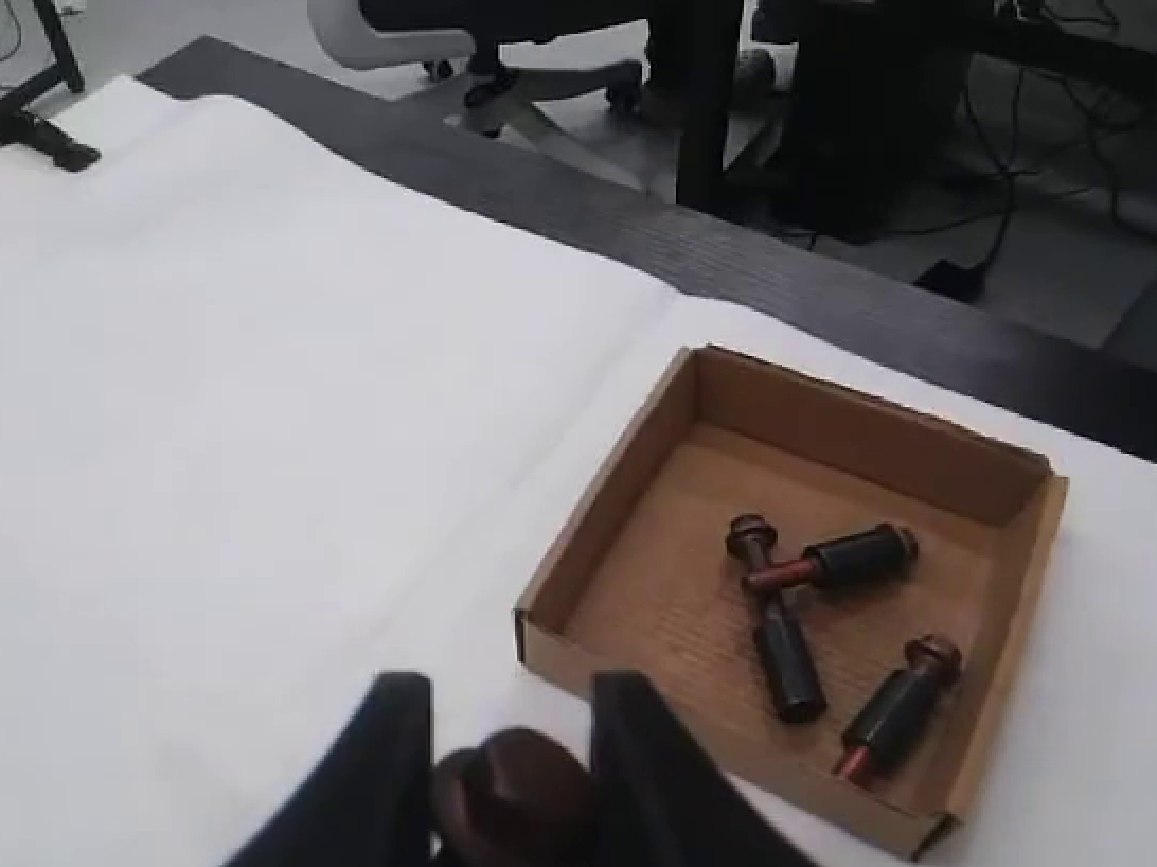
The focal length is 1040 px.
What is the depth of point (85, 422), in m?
0.483
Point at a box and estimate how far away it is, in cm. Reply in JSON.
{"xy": [634, 588], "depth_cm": 41.5}
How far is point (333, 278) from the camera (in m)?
0.545
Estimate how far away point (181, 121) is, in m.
0.635
